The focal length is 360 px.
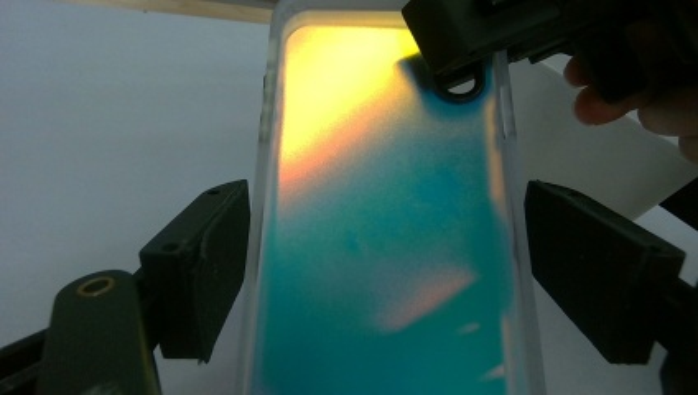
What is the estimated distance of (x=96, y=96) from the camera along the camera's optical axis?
20.9cm

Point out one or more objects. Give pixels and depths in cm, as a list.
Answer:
- case [387,206]: 9.0 cm

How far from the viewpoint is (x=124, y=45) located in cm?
25.9

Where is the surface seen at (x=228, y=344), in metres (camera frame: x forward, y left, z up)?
(0.129, 0.044, -0.053)

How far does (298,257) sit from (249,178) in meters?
0.130

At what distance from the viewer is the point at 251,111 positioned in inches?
9.97

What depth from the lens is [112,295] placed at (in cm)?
6.2

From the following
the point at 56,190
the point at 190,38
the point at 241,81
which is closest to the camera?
the point at 56,190

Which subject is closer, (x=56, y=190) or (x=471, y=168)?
(x=471, y=168)

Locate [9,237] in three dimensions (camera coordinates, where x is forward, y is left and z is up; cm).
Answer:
(13.5, 13.0, -1.5)

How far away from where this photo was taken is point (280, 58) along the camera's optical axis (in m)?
0.110

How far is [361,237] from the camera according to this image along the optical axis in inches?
3.40

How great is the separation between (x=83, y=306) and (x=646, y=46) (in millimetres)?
197

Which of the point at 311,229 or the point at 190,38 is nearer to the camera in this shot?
the point at 311,229

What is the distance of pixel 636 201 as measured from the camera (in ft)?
0.747

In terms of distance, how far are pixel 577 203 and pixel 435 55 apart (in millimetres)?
58

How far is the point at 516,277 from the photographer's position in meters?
0.083

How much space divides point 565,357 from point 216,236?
19.8 centimetres
